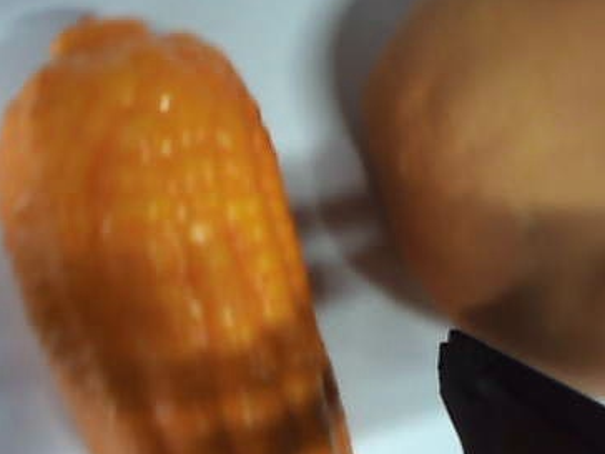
**Looking through the gripper camera, what's the vertical distance between the gripper's aim line and the corn seen at (143, 213)?**
From the hand camera's perspective, the corn seen at (143, 213) is offset from the gripper centerline by 33 mm up.

**What side-to-side motion aligns the claw with the corn seen at (143, 213)?**
Measured left/right from the fingertips, the corn seen at (143, 213) sits 7 mm to the left.

**The potato seen at (539, 105): offset from the fingertips, in the hand frame?**
To touch the potato seen at (539, 105), the robot must shift its gripper 56 mm to the right, 44 mm up and 6 mm forward.

